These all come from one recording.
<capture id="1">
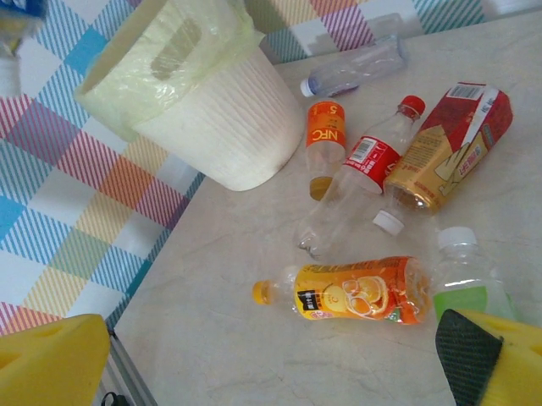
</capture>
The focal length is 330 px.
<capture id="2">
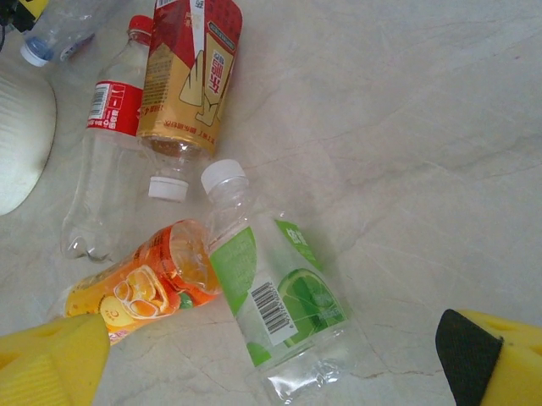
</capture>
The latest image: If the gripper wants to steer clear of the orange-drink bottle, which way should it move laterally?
Right
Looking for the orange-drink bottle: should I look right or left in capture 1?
Right
